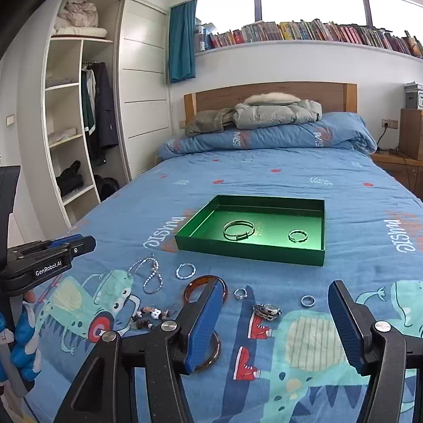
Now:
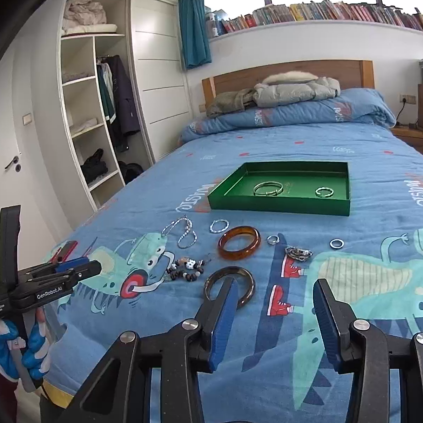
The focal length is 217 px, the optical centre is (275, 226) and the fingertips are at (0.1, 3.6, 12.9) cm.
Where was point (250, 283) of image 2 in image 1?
[216, 343]
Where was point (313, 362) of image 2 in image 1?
out of view
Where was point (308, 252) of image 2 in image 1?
[276, 311]
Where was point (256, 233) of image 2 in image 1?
[223, 284]
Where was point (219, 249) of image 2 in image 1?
[184, 300]
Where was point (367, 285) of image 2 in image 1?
[338, 349]
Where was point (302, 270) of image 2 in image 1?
[270, 331]
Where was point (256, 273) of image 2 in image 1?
[222, 331]
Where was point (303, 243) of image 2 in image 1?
[272, 299]
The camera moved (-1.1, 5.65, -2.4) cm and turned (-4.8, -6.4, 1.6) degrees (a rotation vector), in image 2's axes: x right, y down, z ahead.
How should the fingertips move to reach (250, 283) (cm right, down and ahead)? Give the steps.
In image 1: (216, 343)
Lens distortion: too large to triangulate
Estimated depth ≈ 28.9 cm
Right of the camera ≈ -3.4 cm
Down from the camera ≈ 7.8 cm
From the fingertips = (right, down, depth) − fingertips = (-3.4, 7.8, 28.9) − (0.1, 3.6, 12.9) = (-3.5, 4.2, 16.0) cm
Between the fingers? no
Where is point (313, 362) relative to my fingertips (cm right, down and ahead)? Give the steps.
In image 1: out of view, so can't triangulate
Estimated depth ≈ 19.8 cm
Right of the camera ≈ 4.1 cm
Down from the camera ≈ 14.7 cm
From the fingertips = (right, down, depth) − fingertips = (4.1, 14.7, 19.8) − (0.1, 3.6, 12.9) = (4.0, 11.1, 6.9) cm
Between the fingers? no
